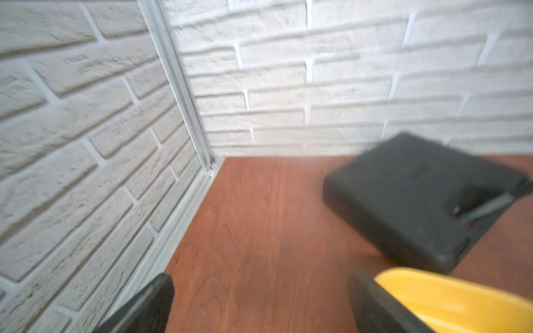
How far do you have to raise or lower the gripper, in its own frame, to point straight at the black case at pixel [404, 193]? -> down: 2.5 in
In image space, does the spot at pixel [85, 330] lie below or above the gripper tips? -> below
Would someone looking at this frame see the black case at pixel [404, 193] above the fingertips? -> yes
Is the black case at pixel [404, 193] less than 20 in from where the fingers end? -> yes
